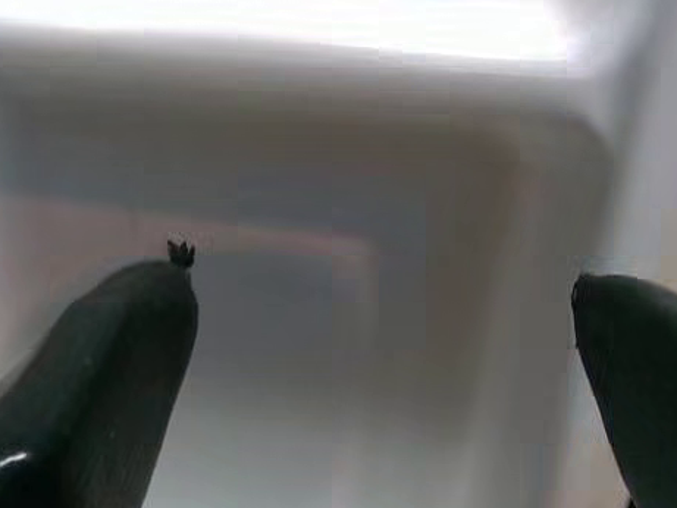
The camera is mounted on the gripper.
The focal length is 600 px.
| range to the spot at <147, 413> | 8 centimeters. |
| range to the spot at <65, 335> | 7 centimeters. |
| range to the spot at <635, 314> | 8 centimeters. |
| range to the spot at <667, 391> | 7 centimeters. |
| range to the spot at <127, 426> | 7 centimeters. |
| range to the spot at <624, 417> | 8 centimeters. |
